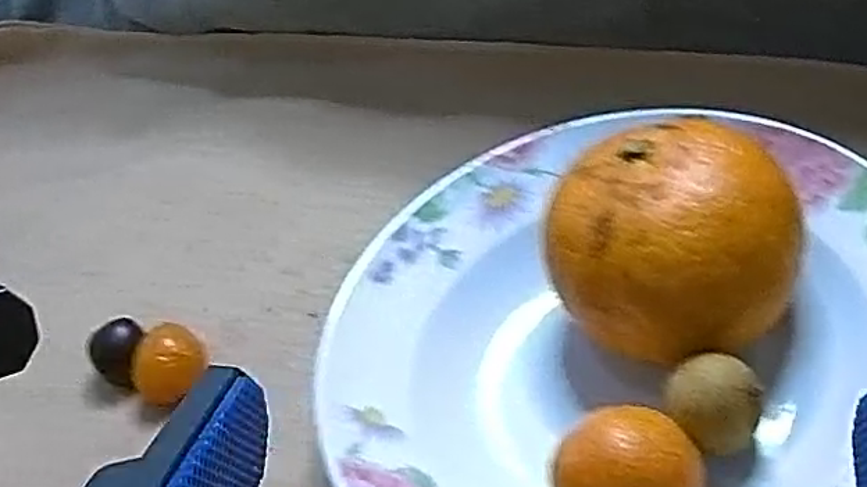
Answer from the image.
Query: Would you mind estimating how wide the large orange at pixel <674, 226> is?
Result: about 7 cm
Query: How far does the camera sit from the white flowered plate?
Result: about 25 cm
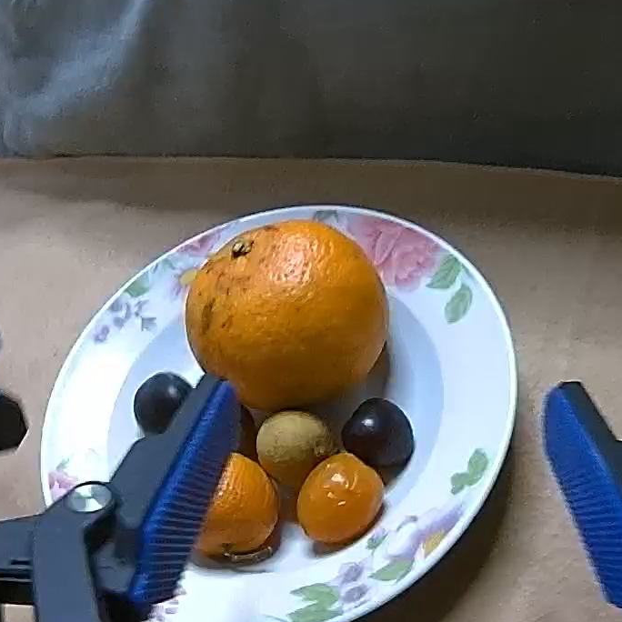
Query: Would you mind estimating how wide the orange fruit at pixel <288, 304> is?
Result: about 7 cm
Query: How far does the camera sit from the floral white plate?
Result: about 19 cm
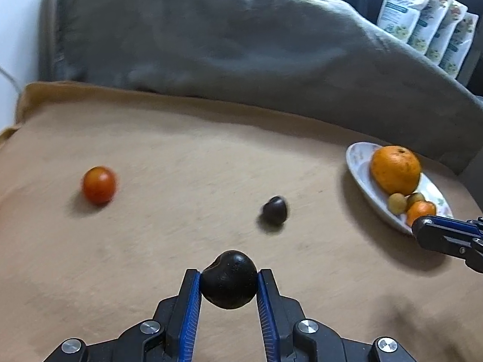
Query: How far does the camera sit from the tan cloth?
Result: about 15 cm
